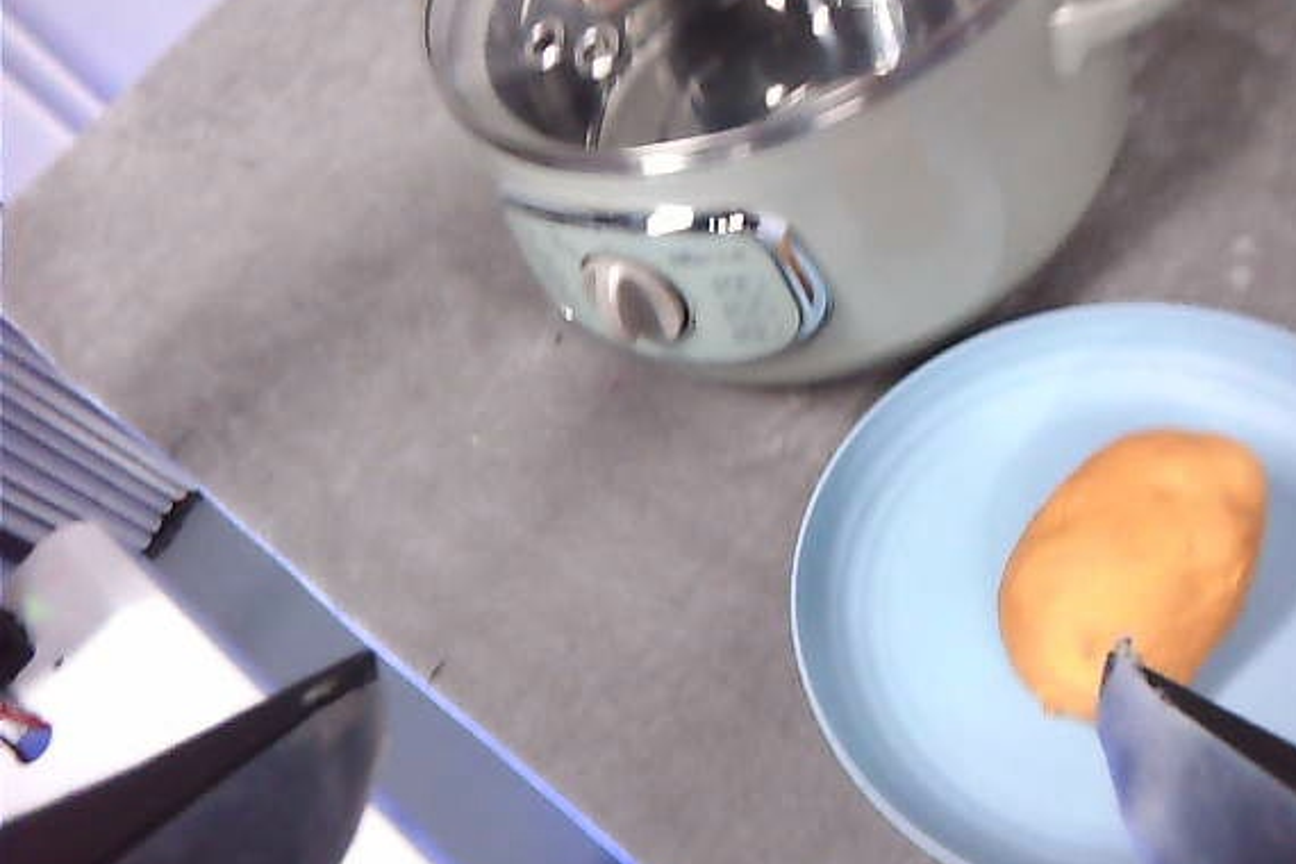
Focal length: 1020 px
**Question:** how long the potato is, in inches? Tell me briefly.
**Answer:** A ruler laid along the potato would read about 3.6in.

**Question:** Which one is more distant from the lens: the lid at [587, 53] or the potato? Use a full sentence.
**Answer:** Of the lid at [587, 53] and the potato, the one sitting further away is the lid.

